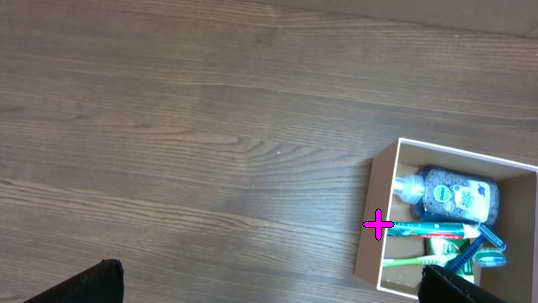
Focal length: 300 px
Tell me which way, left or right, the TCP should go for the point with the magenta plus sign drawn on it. Right
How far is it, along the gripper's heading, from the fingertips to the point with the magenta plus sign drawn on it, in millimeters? 250 millimeters
